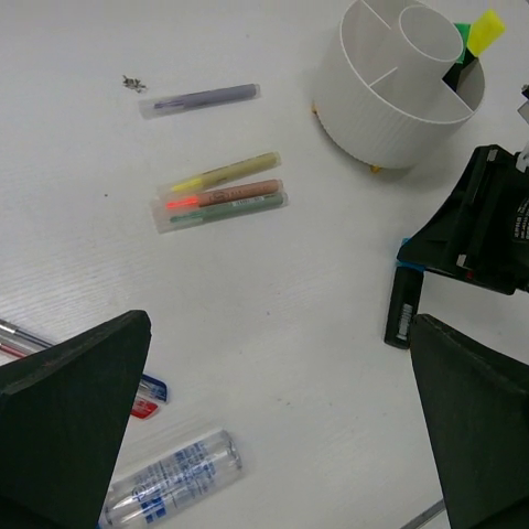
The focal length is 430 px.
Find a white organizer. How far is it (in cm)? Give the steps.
Location: (387, 107)
Edge pixels: (338, 27), (447, 136)
Size in pixels = √((447 − 338)² + (136 − 27)²) = 154 px
Actual size ≈ 13.4 cm
Distance = focal length × actual size ÷ size in pixels = 430 × 13.4 ÷ 154 = 37.4 cm
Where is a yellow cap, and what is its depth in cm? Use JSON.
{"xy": [489, 27], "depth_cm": 38.5}
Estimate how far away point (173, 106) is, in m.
0.40
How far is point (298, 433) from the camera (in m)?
0.33
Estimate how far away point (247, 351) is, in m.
0.34
